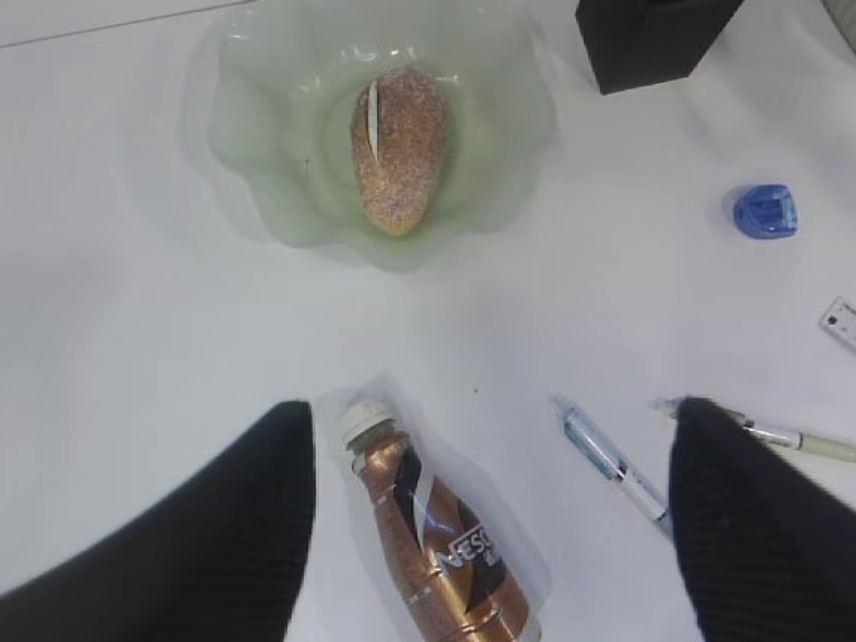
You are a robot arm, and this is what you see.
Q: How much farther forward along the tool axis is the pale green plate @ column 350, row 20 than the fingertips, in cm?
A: 43.6 cm.
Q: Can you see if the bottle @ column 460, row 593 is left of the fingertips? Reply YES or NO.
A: YES.
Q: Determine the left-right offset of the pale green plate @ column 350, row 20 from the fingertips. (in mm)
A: 95 mm to the left.
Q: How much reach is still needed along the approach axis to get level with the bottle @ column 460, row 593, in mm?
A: 196 mm.
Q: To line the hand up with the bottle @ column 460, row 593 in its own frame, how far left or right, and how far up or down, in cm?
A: 1.4 cm to the left; 22.9 cm down.
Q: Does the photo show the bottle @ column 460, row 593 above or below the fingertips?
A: Below.
